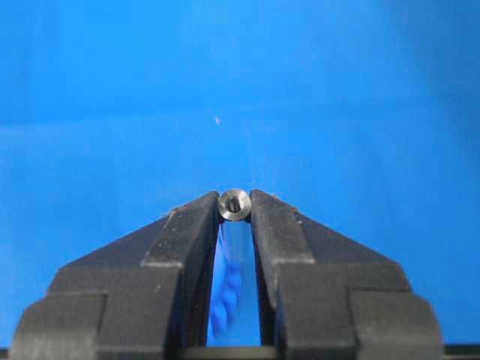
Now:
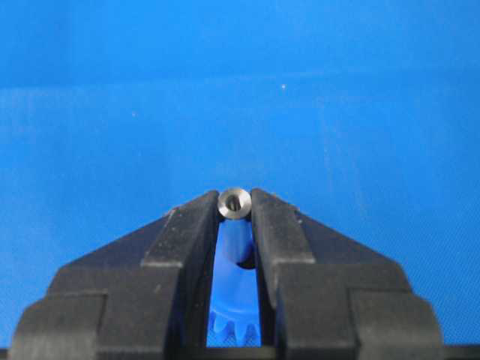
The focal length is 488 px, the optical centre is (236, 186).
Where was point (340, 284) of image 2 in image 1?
on the gripper
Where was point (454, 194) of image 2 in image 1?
[359, 209]
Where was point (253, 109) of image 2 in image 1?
[192, 141]
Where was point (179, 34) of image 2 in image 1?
[130, 78]
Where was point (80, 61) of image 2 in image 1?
[43, 103]
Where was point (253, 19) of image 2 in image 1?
[194, 65]
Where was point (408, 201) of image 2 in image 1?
[320, 215]
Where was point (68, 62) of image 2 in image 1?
[32, 104]
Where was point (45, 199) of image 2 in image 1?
[10, 221]
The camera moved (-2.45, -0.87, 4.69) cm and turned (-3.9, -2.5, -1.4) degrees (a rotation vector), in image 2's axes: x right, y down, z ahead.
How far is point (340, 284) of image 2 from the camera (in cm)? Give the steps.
Same point in image 1: it moves with the camera, so can't triangulate
Depth by eye ≈ 7.8 cm
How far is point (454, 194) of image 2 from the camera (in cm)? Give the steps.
Same point in image 1: (359, 209)
Lens distortion: small
Corrected for the turn = (359, 209) rotated by (3.9, 2.5, 1.4) degrees = (382, 179)
Disparity in x = 382 - 454 = -72 px
Pixels from centre = 382 - 236 = 146 px
Depth = (focal length · move right - pixels from centre · move ahead) / disparity = (488 · (-2.45) - 146 · 4.69) / (-72) = (-1195.6 - 684.74) / (-72) = -1880.34 / (-72) = 26.1 cm
